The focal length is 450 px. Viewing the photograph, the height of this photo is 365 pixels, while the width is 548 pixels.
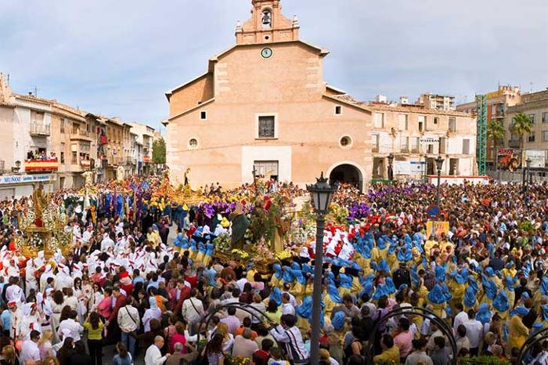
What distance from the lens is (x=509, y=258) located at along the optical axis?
11.2 m

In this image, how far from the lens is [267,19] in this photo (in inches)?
1373

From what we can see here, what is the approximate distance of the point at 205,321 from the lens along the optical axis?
7.56m

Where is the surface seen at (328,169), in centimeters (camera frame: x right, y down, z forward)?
(419, -99, 3434)

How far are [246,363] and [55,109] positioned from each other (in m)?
45.1

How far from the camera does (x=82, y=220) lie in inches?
770

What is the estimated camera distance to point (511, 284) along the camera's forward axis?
890cm

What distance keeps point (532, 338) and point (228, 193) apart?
21.1 metres

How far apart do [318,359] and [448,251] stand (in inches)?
300

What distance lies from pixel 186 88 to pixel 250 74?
6909mm

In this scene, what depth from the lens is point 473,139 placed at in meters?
53.3

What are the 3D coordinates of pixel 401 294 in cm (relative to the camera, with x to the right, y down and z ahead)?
(242, 214, 850)

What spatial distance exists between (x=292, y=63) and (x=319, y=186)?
97.3 feet

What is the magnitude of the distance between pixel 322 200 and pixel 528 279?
20.2ft

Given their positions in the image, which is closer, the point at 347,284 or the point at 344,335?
the point at 344,335

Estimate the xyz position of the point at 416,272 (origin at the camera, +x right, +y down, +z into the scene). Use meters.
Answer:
(3.23, 2.05, 10.09)

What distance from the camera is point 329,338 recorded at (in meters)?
6.80

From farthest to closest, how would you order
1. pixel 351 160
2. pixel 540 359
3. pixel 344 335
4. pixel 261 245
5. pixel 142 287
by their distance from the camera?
pixel 351 160 > pixel 261 245 > pixel 142 287 > pixel 344 335 > pixel 540 359

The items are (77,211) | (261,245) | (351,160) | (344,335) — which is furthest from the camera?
(351,160)

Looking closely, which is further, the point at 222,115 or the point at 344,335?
the point at 222,115

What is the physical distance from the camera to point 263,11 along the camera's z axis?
34.6 metres

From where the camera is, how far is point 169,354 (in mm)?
6488

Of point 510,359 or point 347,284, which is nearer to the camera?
point 510,359
